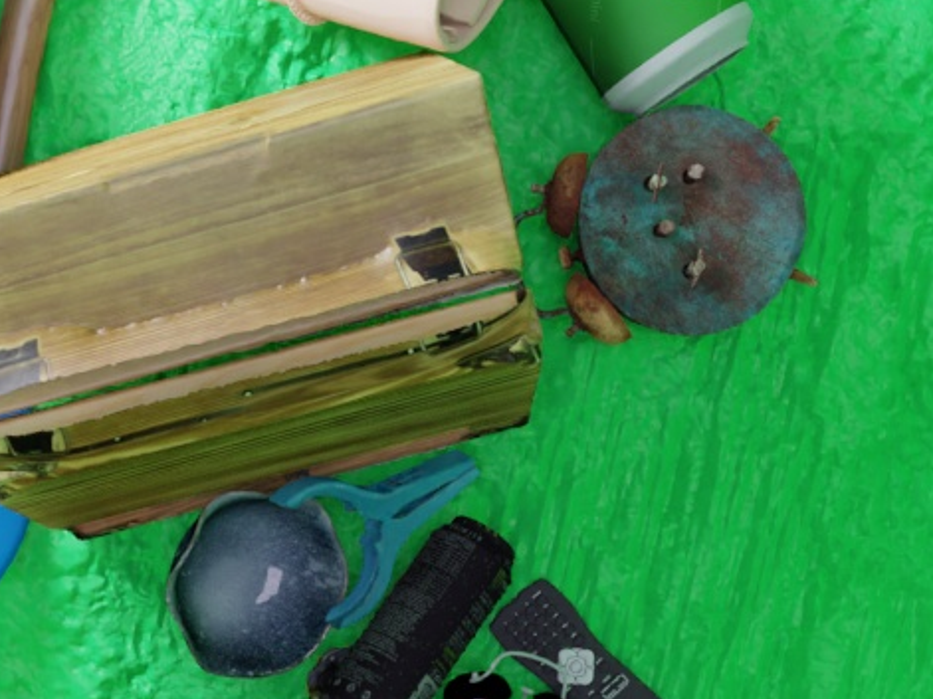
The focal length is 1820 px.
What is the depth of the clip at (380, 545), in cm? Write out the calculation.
Edges: (467, 454), (330, 626)
Real size ~ 12.2 cm
Apparent size = sqrt((467 - 330)**2 + (626 - 454)**2) = 220 px
Depth = focal length * real size / apparent size = 1820 * 12.2 / 220 = 100.9 cm
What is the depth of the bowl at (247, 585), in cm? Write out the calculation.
Edges: (248, 492), (248, 679)
Real size ~ 10.5 cm
Apparent size = 679 - 492 = 187 px
Depth = focal length * real size / apparent size = 1820 * 10.5 / 187 = 102.2 cm
